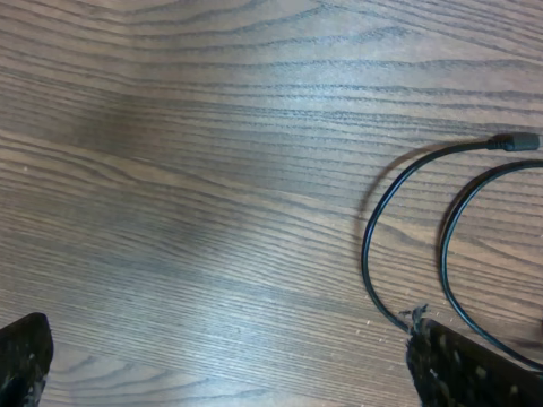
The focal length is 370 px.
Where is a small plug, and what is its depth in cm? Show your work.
Pixel: (511, 141)
Edges: (488, 141), (540, 141)
Span in pixels = 540 − 488 = 52 px
Real span ≈ 3.4 cm
Depth = focal length × real span / span in pixels = 370 × 3.4 / 52 = 24.2 cm
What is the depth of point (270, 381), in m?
0.300
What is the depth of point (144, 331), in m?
0.286
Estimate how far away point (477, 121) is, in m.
0.244
